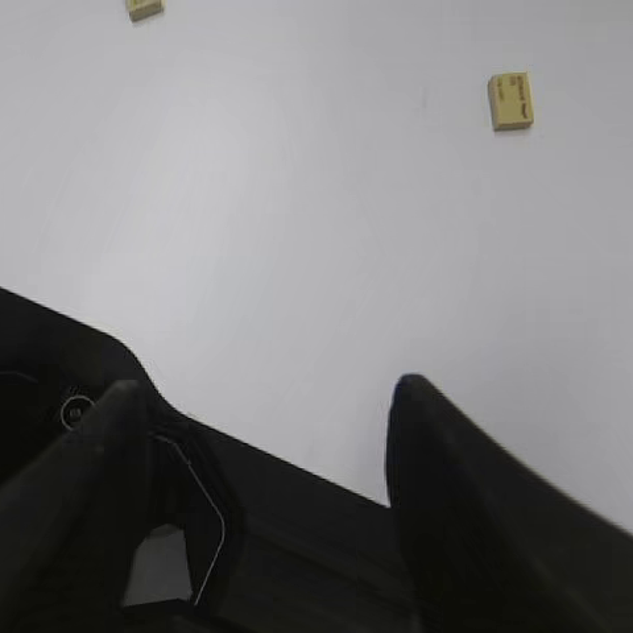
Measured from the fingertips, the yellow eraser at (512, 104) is 13 inches away.
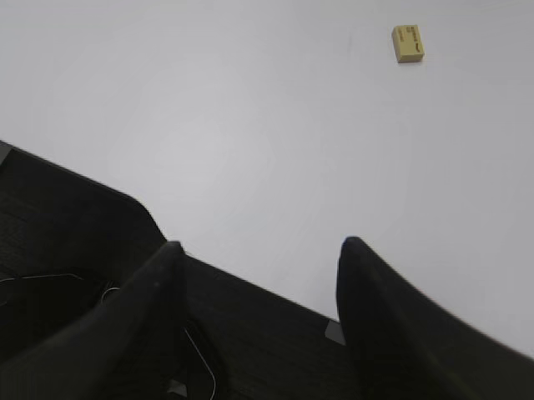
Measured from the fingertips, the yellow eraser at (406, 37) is 12 inches away.
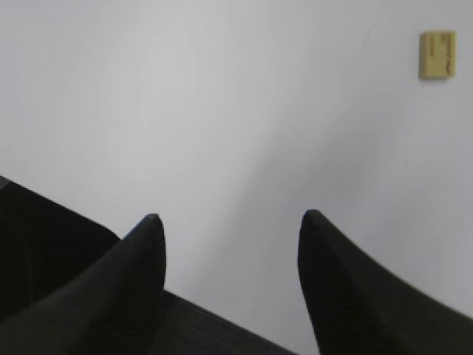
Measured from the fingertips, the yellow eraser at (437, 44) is 9 inches away.
